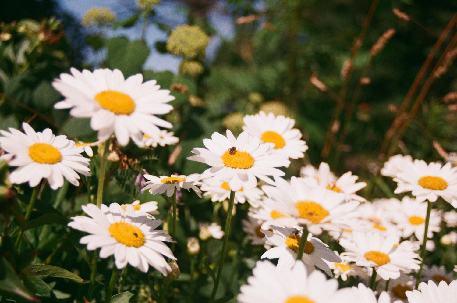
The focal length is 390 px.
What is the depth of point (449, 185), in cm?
34.8
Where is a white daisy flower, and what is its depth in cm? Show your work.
Position in the image: (115, 103)
Edges: (53, 85), (171, 125)
Size in pixels = √((171 - 53)² + (125 - 85)²) = 125 px
True size ≈ 7.6 cm
Depth = focal length · true size / size in pixels = 390 · 7.6 / 125 = 23.7 cm
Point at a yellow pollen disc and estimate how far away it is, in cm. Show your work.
Position in the image: (115, 102)
Edges: (95, 95), (134, 108)
Size in pixels = √((134 - 95)² + (108 - 95)²) = 41 px
True size ≈ 2.5 cm
Depth = focal length · true size / size in pixels = 390 · 2.5 / 41 = 23.8 cm
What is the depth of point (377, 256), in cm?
32.0
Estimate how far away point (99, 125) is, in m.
0.220
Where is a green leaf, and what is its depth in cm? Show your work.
Position in the image: (54, 272)
Edges: (30, 266), (85, 280)
Size in pixels = √((85 - 30)² + (280 - 266)²) = 57 px
True size ≈ 3.8 cm
Depth = focal length · true size / size in pixels = 390 · 3.8 / 57 = 26.0 cm
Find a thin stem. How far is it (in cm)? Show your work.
Position in the image: (423, 244)
Edges: (416, 289), (430, 202)
Size in pixels = √((430 - 416)² + (289 - 202)²) = 88 px
True size ≈ 7.4 cm
Depth = focal length · true size / size in pixels = 390 · 7.4 / 88 = 32.8 cm
